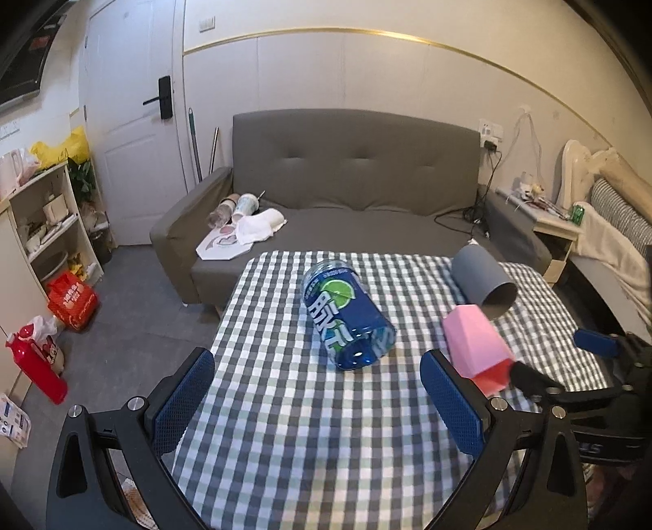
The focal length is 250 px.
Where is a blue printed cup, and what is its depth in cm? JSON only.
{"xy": [346, 316], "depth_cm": 22.3}
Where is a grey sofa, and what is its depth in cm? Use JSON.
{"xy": [346, 179], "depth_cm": 103.1}
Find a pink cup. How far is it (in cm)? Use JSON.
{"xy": [477, 347], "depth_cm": 20.0}
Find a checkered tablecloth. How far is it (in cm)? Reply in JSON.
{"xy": [310, 428], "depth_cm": 19.6}
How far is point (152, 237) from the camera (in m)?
0.675
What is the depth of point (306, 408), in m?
0.212
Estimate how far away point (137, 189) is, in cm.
122.2
